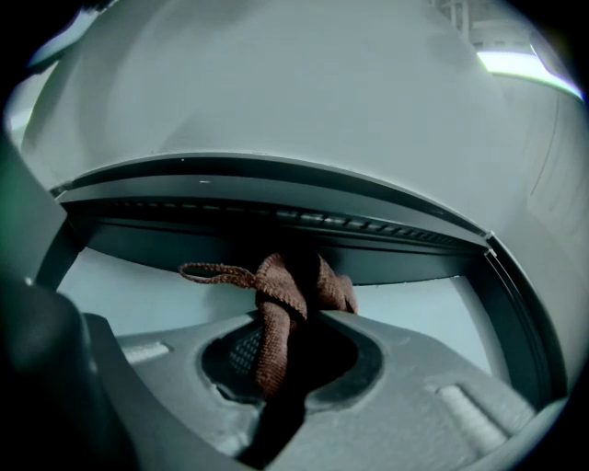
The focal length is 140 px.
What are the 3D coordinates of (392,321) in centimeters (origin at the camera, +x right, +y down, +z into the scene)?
(10.5, 9.3, 11.8)

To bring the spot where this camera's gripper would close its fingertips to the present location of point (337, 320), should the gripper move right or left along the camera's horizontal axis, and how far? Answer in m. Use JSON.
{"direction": "right", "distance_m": 0.033}

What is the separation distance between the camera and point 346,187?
4.97 inches

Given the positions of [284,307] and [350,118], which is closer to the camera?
[284,307]

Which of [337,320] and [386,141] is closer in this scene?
[337,320]

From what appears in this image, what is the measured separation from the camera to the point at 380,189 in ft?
0.428

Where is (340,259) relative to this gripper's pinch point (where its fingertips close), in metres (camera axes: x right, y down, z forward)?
(0.044, -0.033, 0.005)

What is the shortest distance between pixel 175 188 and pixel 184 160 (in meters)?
0.063

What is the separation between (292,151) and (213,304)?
0.556 ft

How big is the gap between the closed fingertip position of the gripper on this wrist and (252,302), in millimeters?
35

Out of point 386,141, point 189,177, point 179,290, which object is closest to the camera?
point 189,177

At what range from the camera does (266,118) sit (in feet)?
0.379

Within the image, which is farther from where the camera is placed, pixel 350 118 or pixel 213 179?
pixel 350 118

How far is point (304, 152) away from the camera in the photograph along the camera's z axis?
0.447 feet

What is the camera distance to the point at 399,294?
5.68 inches

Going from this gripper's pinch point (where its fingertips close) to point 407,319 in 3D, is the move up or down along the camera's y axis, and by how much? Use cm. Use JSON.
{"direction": "down", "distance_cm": 4.5}

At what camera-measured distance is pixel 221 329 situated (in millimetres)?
60

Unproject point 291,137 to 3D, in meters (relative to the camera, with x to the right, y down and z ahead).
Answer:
(-0.005, -0.103, 0.128)

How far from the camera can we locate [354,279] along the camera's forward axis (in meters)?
0.135

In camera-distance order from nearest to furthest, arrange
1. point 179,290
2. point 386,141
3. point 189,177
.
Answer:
point 189,177, point 179,290, point 386,141

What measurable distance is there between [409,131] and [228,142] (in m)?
0.216

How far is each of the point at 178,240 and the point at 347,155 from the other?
0.185 meters

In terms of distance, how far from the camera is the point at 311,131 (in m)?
0.125

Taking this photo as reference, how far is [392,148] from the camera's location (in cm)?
13.4

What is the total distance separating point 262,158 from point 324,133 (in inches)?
2.87

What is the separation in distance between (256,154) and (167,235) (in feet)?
0.372

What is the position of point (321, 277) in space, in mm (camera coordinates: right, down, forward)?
(19, 31, 101)
